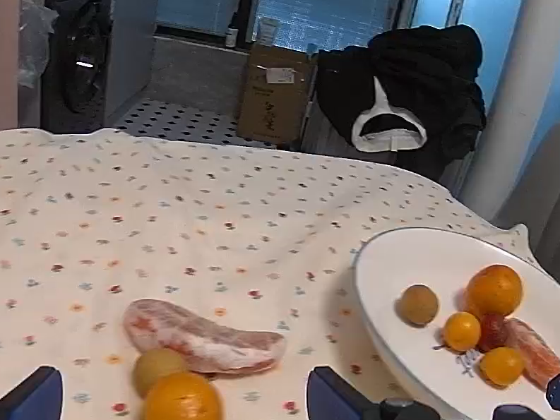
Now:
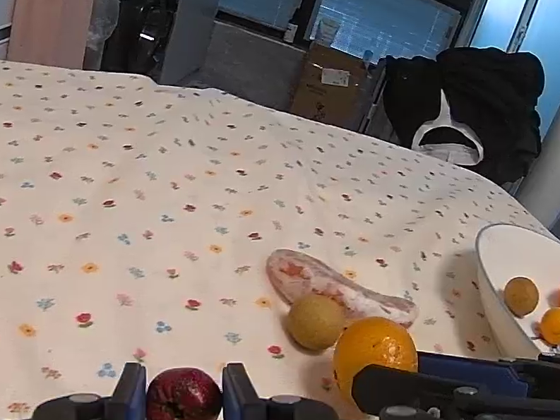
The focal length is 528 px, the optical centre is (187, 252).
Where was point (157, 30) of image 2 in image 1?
[94, 56]
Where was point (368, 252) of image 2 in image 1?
[243, 284]
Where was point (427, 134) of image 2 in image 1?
[366, 124]
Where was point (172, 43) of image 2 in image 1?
[112, 66]
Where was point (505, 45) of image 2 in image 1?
[442, 19]
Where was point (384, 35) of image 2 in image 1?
[325, 26]
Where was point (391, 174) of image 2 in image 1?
[290, 187]
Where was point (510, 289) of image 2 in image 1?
[404, 299]
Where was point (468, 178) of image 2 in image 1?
[383, 174]
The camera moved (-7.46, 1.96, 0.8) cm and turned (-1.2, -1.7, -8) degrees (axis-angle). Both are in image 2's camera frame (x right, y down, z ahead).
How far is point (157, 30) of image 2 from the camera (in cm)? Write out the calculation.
In image 1: (94, 56)
Lens distortion: too large to triangulate
Estimated depth ≈ 184.8 cm
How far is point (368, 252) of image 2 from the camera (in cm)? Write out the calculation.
In image 1: (243, 284)
Lens distortion: too large to triangulate
Estimated depth ≈ 32.9 cm
